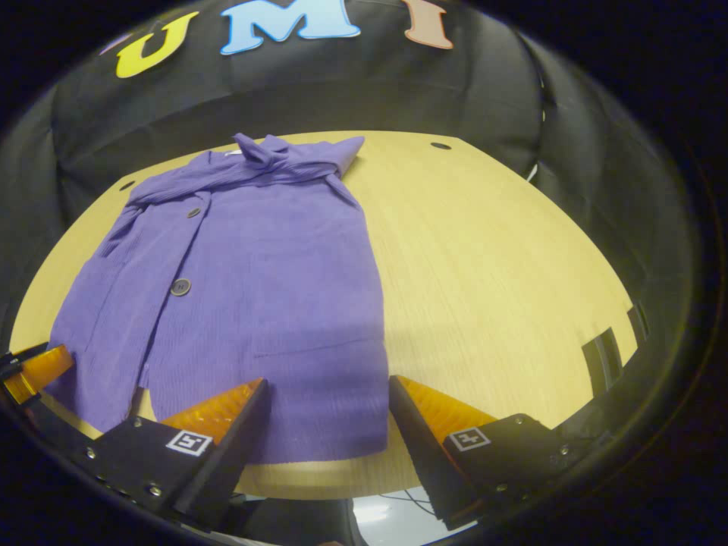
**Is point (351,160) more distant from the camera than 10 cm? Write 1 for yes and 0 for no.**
1

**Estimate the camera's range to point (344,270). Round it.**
Maybe 20 cm.

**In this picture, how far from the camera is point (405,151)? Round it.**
Approximately 45 cm.

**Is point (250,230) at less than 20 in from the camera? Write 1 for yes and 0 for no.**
1

